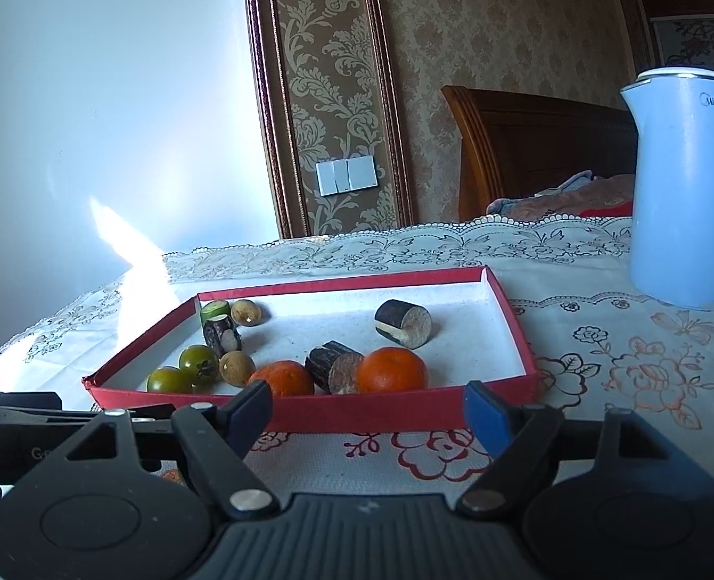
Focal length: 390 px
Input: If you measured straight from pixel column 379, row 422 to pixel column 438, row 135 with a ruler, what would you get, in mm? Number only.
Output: 1190
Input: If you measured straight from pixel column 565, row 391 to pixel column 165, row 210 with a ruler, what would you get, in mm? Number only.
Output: 954
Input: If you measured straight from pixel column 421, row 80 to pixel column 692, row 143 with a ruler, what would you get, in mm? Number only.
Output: 1063
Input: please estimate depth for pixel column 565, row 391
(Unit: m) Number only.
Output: 0.222
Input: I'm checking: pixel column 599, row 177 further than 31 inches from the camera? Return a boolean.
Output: True
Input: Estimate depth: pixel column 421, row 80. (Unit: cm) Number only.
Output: 114.9
